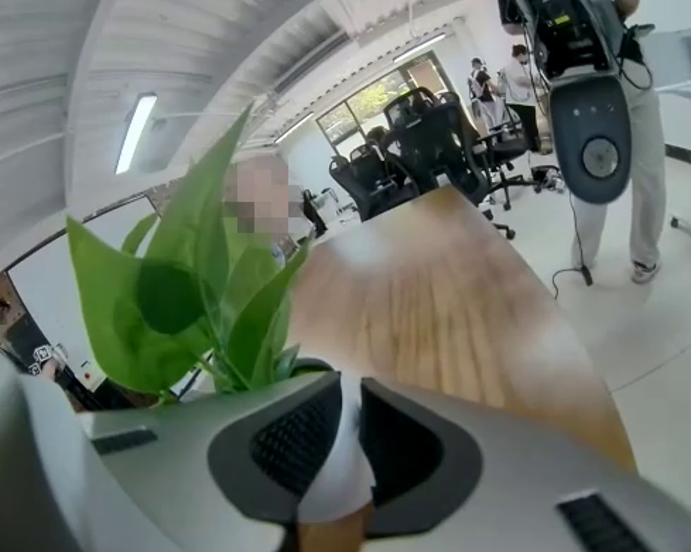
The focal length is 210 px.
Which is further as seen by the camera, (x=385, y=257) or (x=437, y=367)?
(x=385, y=257)

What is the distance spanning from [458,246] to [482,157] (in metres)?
1.36

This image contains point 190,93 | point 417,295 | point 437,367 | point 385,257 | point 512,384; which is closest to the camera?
point 512,384

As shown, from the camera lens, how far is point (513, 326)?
160 millimetres

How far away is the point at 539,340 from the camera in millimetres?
135

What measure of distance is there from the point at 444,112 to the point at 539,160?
2.23m

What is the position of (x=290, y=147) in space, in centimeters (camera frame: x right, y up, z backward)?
(-134.6, 308.8, -457.2)

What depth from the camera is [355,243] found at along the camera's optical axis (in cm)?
58.6

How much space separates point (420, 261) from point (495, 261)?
0.12 metres

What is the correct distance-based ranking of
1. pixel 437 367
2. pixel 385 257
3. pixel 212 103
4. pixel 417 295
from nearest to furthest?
pixel 437 367 < pixel 417 295 < pixel 385 257 < pixel 212 103

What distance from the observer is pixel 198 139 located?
2.86m

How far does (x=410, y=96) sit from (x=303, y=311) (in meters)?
1.22

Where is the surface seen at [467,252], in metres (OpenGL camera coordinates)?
(0.176, 0.034, -0.283)

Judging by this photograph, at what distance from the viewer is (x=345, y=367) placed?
24.2 centimetres

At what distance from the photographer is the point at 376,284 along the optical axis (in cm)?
35.5

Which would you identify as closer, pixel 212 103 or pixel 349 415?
pixel 349 415

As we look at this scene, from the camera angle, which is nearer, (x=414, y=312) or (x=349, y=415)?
(x=349, y=415)

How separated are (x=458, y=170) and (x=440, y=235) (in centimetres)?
104.9

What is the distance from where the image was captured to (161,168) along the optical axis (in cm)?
263.9

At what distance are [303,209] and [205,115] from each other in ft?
8.49

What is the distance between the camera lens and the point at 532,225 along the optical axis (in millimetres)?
1264

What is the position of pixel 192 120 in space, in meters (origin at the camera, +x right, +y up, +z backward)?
(-2.180, 2.163, -2.215)

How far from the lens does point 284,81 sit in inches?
100.28
